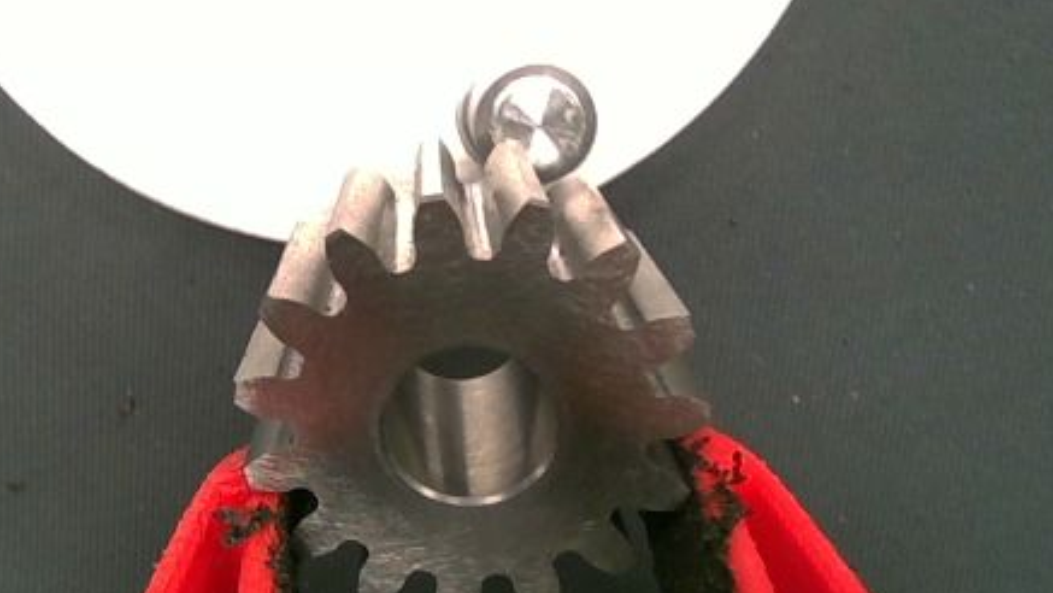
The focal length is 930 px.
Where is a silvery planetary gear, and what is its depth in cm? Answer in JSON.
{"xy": [468, 336], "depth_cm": 7.6}
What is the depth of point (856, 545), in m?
0.153
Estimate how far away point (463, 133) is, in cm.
12.2
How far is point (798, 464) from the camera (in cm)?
15.1
